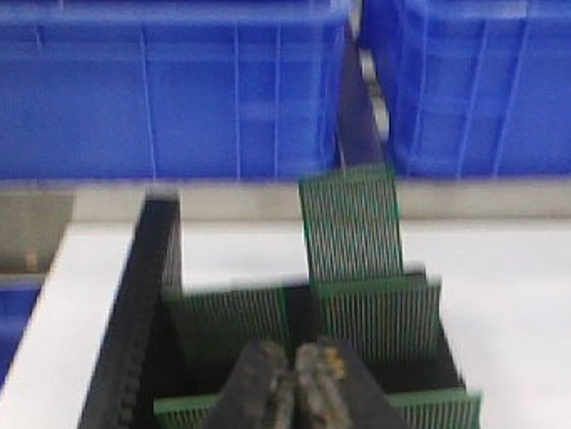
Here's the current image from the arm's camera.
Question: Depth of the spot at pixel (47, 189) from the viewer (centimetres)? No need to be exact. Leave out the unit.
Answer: 62

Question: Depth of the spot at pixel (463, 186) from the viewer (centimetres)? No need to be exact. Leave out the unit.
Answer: 64

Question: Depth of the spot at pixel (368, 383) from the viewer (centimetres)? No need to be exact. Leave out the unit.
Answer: 11

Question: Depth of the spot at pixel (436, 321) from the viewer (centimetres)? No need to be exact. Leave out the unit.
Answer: 43

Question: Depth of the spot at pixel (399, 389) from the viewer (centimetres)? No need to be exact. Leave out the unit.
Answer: 43

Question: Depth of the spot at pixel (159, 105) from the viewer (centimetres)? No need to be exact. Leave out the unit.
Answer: 59

